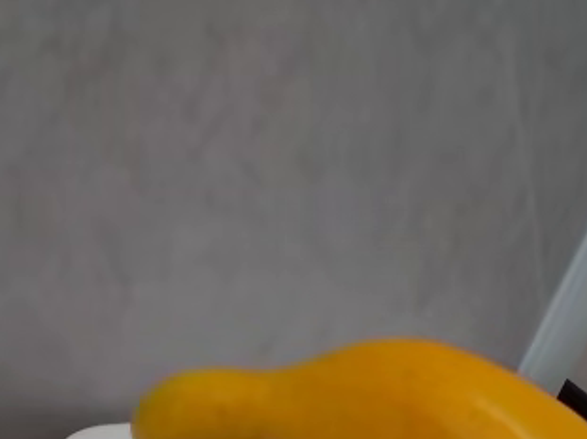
### Find the distance between pixel (99, 146) and the camera. Give it in inches.
20.0

### Which is closer: pixel (57, 193), pixel (514, 308)?
pixel (57, 193)

### depth of pixel (76, 225)
Give it in inches.
20.6

### How far does pixel (276, 268) lie from the point of view of this shot? Give it in inches.
24.0

### Pixel (559, 32) is how far from the camera? Give it in inches.
25.3

### Depth to pixel (19, 38), please. Give it in inches.
18.3

